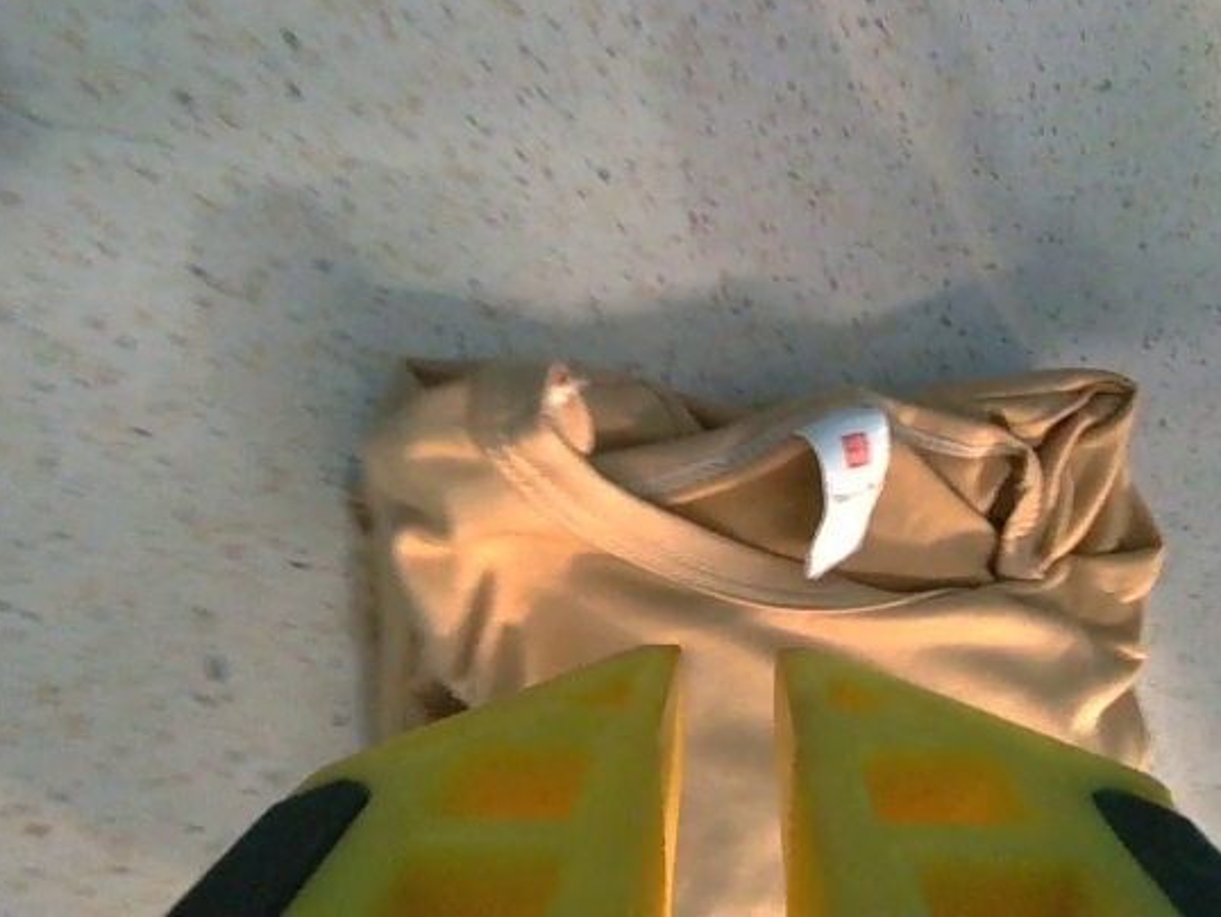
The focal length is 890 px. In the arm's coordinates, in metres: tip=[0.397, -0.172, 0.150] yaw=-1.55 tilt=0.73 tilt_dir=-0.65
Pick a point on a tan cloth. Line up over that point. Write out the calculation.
Tan cloth: at (561, 518)
Going straight down, the gripper lands at: (498, 573)
Gap right in the picture ≈ 0.009 m
Gap up in the picture ≈ 0.011 m
Picture right, in the arm's axes = (cos(yaw), sin(yaw)) = (cos(-1.55), sin(-1.55)) = (0.021, -1.000)
Picture up, in the arm's axes = (-sin(yaw), cos(yaw)) = (1.000, 0.021)
Move = gap right × picture right + gap up × picture up = 0.009 × (0.021, -1.000) + 0.011 × (1.000, 0.021) = (0.011, -0.009) m
Goal = tip + move = (0.397, -0.172) + (0.011, -0.009) = (0.408, -0.181) m
Length of the move = √(0.011² + (-0.009)²) = 0.014 m
Lined up to begin with (within 0.02 m)? 0.014 < 0.02, so yes
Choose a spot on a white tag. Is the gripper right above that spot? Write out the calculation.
White tag: at (854, 439)
Going straight down, the gripper lands at: (498, 573)
Gap right in the picture ≈ 0.078 m
Gap up in the picture ≈ 0.026 m
Picture right, in the arm's axes = (cos(yaw), sin(yaw)) = (cos(-1.55), sin(-1.55)) = (0.021, -1.000)
Picture up, in the arm's axes = (-sin(yaw), cos(yaw)) = (1.000, 0.021)
Move = gap right × picture right + gap up × picture up = 0.078 × (0.021, -1.000) + 0.026 × (1.000, 0.021) = (0.028, -0.077) m
Goal = tip + move = (0.397, -0.172) + (0.028, -0.077) = (0.425, -0.249) m
Length of the move = √(0.028² + (-0.077)²) = 0.082 m
Lined up (within 0.02 m)? 0.082 ≥ 0.02, so no
